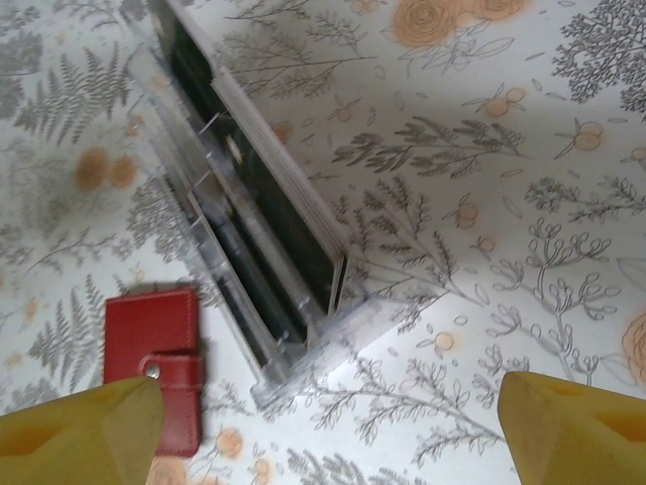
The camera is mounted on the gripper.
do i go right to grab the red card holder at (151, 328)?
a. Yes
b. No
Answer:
b
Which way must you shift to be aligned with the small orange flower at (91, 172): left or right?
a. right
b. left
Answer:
b
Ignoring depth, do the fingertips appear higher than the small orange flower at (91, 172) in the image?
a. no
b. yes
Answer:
a
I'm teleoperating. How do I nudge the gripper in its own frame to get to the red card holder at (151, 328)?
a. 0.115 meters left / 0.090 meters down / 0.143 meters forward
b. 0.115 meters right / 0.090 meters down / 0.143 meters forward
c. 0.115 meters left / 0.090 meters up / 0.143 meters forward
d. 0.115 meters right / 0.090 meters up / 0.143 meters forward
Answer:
a
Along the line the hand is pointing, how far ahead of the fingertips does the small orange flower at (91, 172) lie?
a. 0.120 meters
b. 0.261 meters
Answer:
b
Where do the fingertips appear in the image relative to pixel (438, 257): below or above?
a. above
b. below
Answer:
b
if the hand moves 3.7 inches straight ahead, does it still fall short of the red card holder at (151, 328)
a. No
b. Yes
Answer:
b
